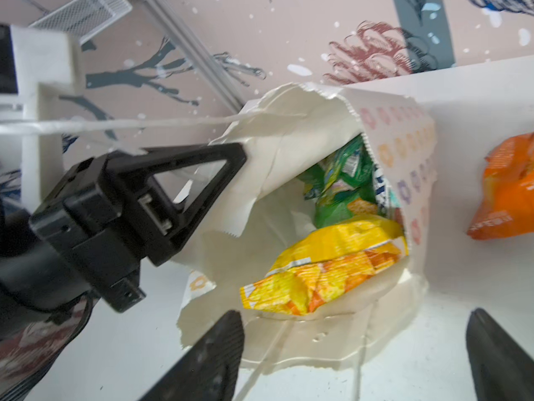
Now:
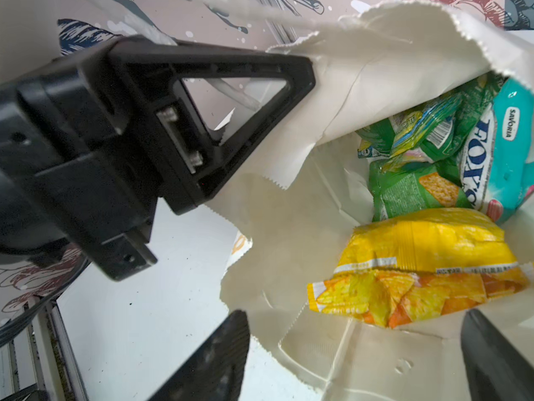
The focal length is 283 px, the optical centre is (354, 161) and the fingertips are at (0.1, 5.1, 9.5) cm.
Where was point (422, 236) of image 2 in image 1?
[327, 236]
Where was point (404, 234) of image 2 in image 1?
[314, 238]
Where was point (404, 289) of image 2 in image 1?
[315, 278]
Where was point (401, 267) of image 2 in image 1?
[312, 261]
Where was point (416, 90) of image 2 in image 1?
[327, 144]
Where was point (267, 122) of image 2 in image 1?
[215, 191]
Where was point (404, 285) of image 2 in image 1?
[315, 274]
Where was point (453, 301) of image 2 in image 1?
[351, 278]
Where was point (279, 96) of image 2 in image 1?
[222, 170]
